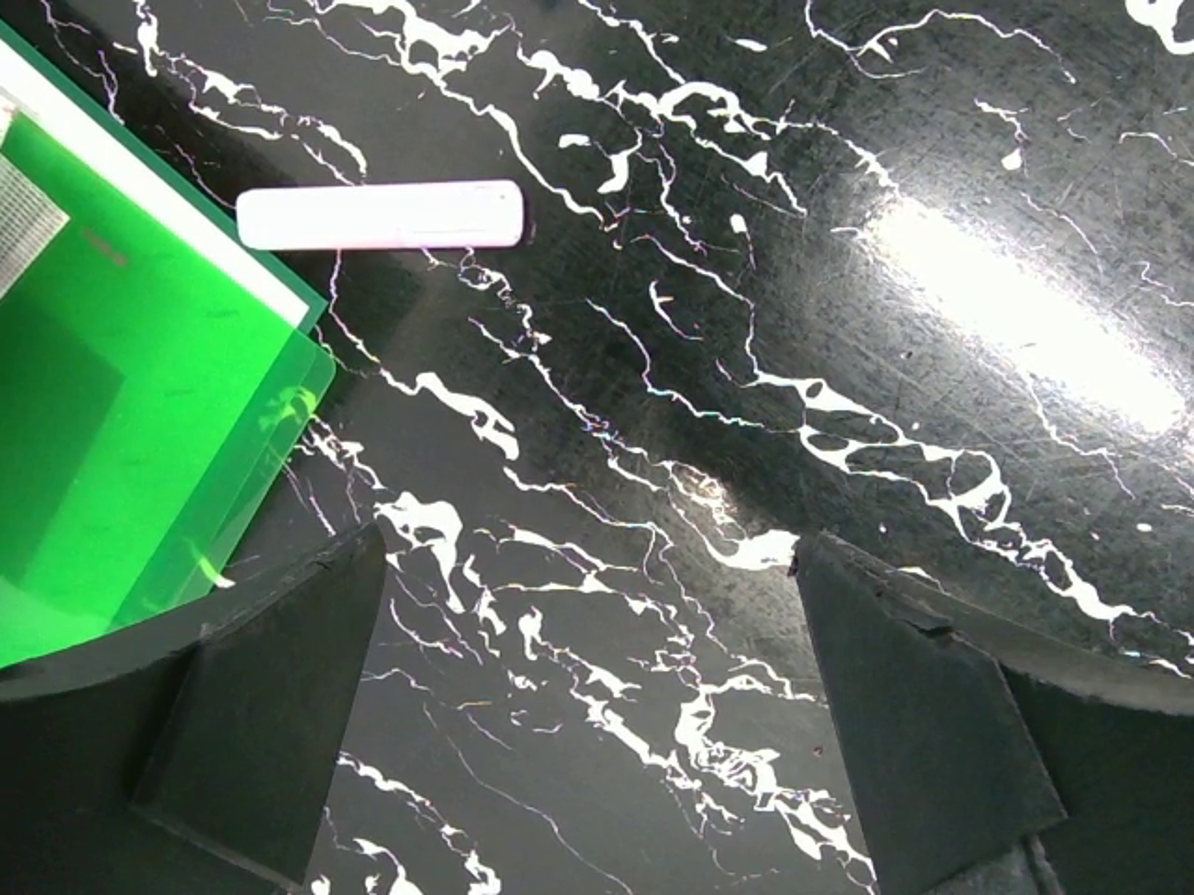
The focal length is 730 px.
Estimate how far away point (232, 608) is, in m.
0.098
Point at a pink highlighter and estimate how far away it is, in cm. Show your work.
Pixel: (458, 213)
Endpoints: (380, 185), (382, 248)
Size in pixels = √((382 − 380)² + (248 − 185)²) = 63 px
Physical size ≈ 2.4 cm
Distance from the camera = focal length × physical size / size in pixels = 730 × 2.4 / 63 = 27.8 cm
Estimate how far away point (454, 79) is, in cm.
27.4
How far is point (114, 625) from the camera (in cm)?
35.5
